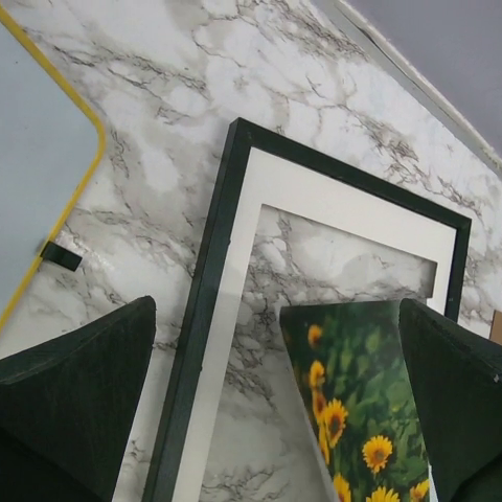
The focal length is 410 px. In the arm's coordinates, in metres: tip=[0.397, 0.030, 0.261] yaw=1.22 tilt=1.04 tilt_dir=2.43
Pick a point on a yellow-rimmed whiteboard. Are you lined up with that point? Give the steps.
Yellow-rimmed whiteboard: pixel (30, 138)
Where the gripper would land if it went straight down: (142, 294)
Error right in the image ≈ -0.085 m
Error up in the image ≈ 0.100 m
Image right, in the arm's axes = (cos(yaw), sin(yaw)) = (cos(1.22), sin(1.22)) = (0.344, 0.939)
Image up, in the arm's axes = (-sin(yaw), cos(yaw)) = (-0.939, 0.344)
Move = error right * image right + error up * image up = -0.085 * (0.344, 0.939) + 0.100 * (-0.939, 0.344) = (-0.123, -0.045) m
Goal = tip + move = (0.397, 0.030) + (-0.123, -0.045) = (0.274, -0.015) m
Length of the move = sqrt((-0.123)^2 + (-0.045)^2) = 0.131 m
Lined up (within 0.02 m)? 0.131 >= 0.02, so no
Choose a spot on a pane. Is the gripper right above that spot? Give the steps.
Pane: pixel (304, 261)
Where the gripper would land if it went straight down: (142, 294)
Error right in the image ≈ 0.166 m
Error up in the image ≈ 0.031 m
Image right, in the arm's axes = (cos(yaw), sin(yaw)) = (cos(1.22), sin(1.22)) = (0.344, 0.939)
Image up, in the arm's axes = (-sin(yaw), cos(yaw)) = (-0.939, 0.344)
Move = error right * image right + error up * image up = 0.166 * (0.344, 0.939) + 0.031 * (-0.939, 0.344) = (0.028, 0.167) m
Goal = tip + move = (0.397, 0.030) + (0.028, 0.167) = (0.425, 0.197) m
Length of the move = sqrt(0.028^2 + 0.167^2) = 0.169 m
Lined up (within 0.02 m)? 0.169 >= 0.02, so no
